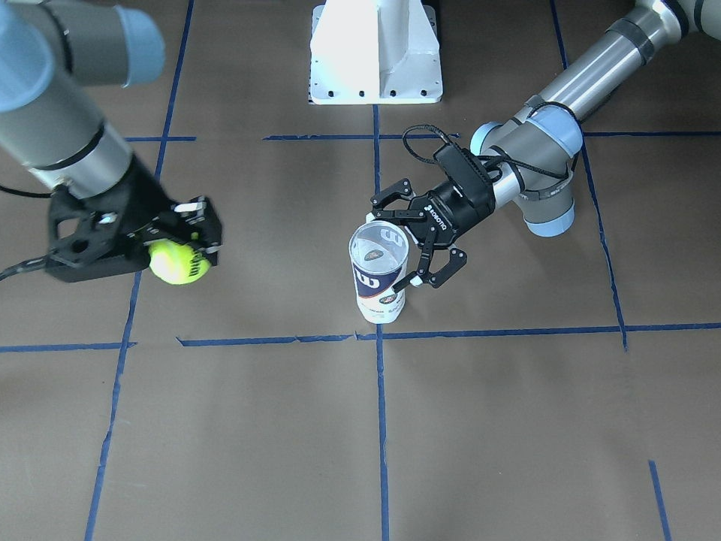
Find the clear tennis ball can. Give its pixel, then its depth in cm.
(379, 249), 74.7 cm
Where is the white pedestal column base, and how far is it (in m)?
(363, 52), 0.998 m
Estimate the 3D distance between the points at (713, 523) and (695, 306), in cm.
33.7
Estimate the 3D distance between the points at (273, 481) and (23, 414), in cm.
38.5
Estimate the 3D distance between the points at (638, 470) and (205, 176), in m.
0.867
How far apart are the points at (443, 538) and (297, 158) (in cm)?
68.2
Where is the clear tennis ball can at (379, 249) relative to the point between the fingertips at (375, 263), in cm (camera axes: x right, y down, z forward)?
0.2, -2.1, 5.6
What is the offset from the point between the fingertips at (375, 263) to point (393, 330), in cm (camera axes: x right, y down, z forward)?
1.8, 10.6, 14.8
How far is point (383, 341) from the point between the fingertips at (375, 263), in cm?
18.7
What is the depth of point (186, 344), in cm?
81.5
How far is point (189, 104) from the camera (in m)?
1.009
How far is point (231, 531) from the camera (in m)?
0.715
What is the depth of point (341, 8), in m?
0.949
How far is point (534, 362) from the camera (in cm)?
83.0
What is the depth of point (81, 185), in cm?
44.2
